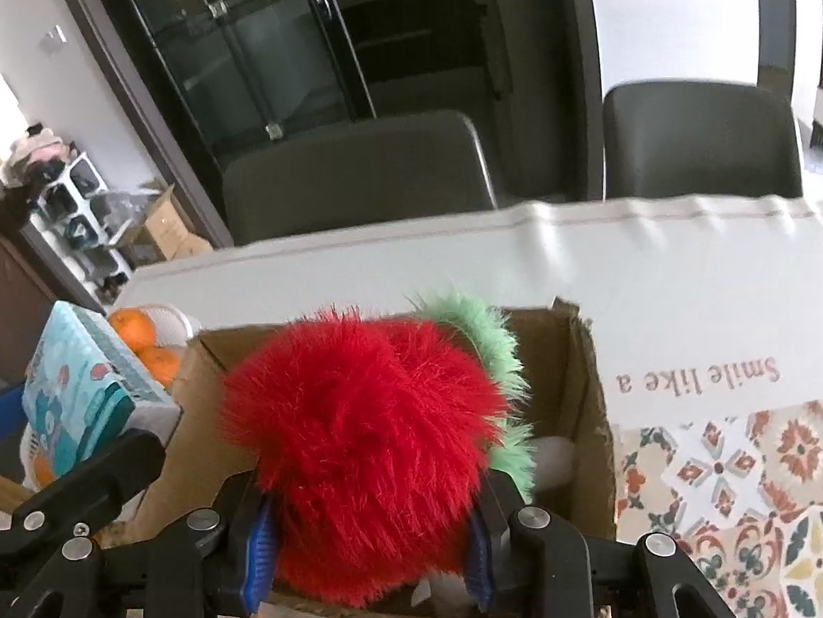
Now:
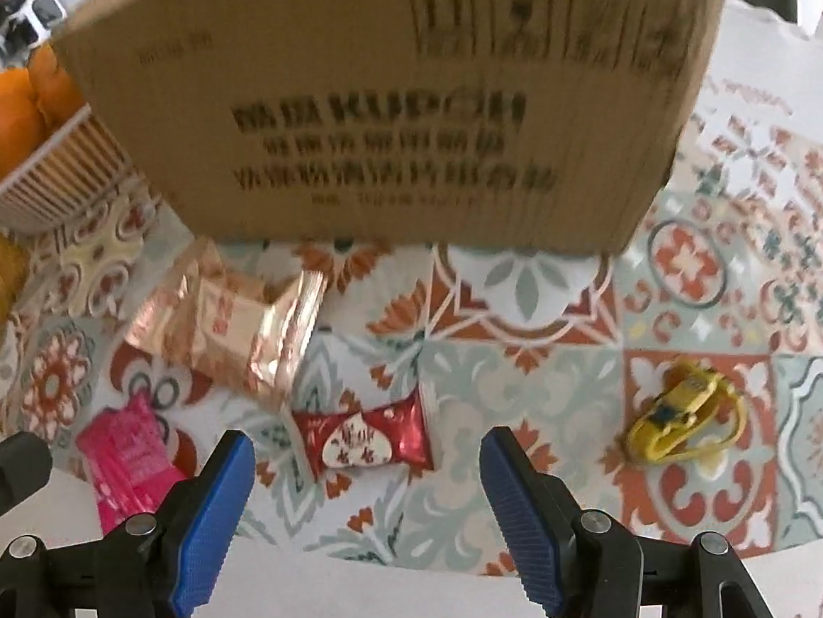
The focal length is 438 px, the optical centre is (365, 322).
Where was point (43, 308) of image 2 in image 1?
hidden
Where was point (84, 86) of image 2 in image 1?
hidden
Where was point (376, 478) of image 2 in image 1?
out of view
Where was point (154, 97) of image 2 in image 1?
hidden
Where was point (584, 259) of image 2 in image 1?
out of view
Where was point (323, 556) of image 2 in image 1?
out of view
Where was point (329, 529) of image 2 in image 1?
out of view
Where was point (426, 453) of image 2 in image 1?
out of view
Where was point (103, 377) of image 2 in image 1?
out of view
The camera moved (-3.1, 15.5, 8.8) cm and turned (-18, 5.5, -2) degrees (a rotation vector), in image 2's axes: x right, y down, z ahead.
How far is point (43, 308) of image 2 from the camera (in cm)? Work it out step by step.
In image 1: hidden, so can't triangulate
Depth: about 26.1 cm
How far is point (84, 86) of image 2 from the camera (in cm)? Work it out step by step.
In image 1: hidden, so can't triangulate
Depth: about 12.6 cm
